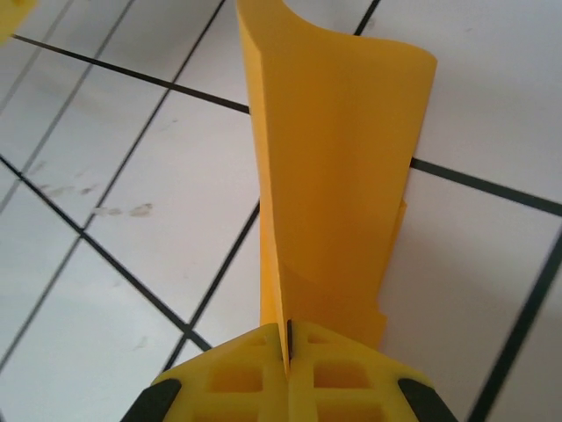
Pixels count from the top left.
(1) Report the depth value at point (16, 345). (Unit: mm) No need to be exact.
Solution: 193 mm
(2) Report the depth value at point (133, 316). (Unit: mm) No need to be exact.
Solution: 161 mm
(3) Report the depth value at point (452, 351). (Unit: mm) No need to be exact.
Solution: 102 mm
